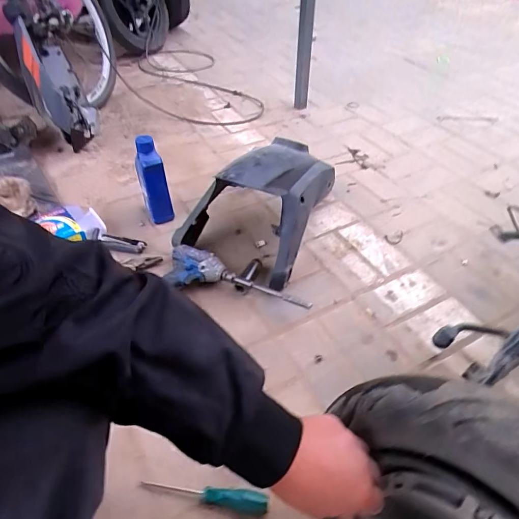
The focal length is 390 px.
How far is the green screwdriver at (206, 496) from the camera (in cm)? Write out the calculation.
Edges: (141, 485), (268, 503)
Actual size parallel to the image plane ≈ 18.4 cm
Size in pixels = √((268 - 141)² + (503 - 485)²) = 128 px
Depth = focal length × actual size / size in pixels = 390 × 18.4 / 128 = 56.1 cm
